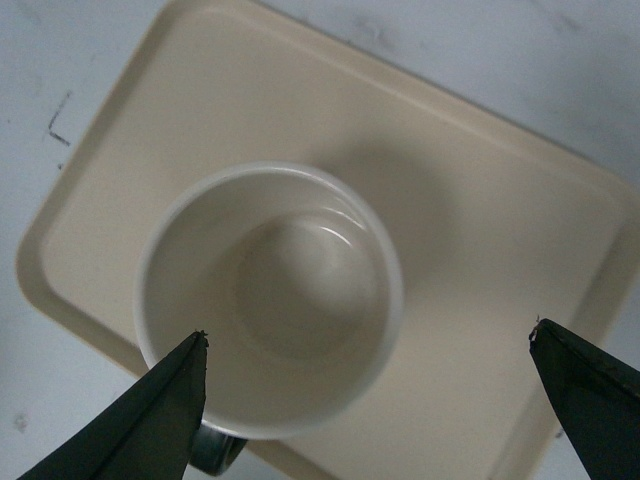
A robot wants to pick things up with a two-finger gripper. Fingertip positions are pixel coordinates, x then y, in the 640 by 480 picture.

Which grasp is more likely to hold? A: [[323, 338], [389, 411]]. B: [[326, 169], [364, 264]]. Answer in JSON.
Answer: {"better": "A", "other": "finger_hits_object"}

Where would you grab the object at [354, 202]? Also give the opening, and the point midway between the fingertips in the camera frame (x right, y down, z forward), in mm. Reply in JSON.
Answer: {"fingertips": [[263, 147], [297, 238]], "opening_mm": 43, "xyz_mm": [-17, -22, 170]}

